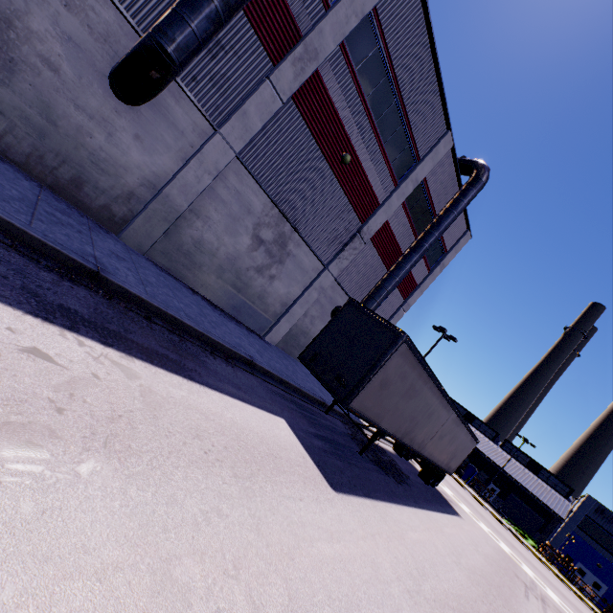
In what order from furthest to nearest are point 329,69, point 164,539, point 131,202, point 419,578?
1. point 329,69
2. point 131,202
3. point 419,578
4. point 164,539

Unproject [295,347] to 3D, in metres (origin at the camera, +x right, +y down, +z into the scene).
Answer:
(-0.64, 2.36, 17.77)

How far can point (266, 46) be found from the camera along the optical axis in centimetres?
1017

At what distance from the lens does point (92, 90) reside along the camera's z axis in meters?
8.38

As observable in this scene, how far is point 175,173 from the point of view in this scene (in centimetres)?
1030

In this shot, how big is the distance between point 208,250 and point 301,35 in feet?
26.9

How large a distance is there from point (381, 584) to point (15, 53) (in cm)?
1357

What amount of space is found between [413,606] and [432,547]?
13.9 ft

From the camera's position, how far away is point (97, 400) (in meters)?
3.61

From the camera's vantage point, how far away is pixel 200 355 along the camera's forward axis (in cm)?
751

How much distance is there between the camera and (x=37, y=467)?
248cm

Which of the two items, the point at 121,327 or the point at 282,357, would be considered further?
the point at 282,357

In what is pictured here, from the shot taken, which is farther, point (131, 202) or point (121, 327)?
point (131, 202)

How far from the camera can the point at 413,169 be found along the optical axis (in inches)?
644

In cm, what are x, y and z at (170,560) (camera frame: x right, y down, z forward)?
(-118, 221, 266)

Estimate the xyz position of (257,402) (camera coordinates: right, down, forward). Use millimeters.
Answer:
(-1242, 2423, 7715)

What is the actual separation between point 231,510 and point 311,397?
9.10m

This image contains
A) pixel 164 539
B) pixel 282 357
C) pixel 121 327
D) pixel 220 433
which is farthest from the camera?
pixel 282 357

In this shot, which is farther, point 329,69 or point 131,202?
point 329,69

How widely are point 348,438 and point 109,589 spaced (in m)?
11.0

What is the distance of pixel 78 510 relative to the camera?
2434mm

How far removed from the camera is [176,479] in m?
3.50

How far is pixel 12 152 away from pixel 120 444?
30.5 feet
